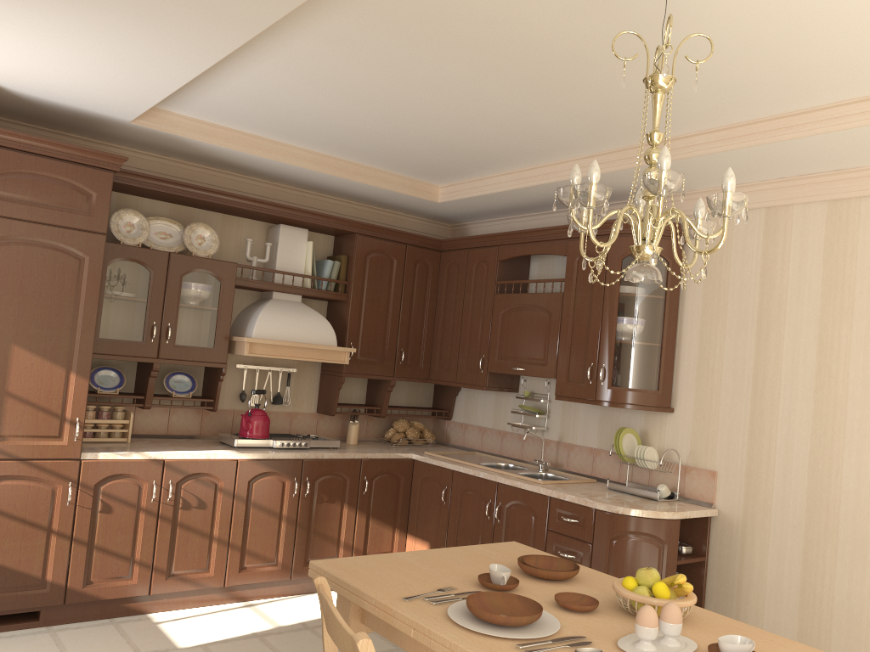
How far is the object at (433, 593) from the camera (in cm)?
216.3
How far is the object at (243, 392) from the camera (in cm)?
478.4
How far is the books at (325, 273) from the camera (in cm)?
500.1
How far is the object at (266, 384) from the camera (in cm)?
488.2
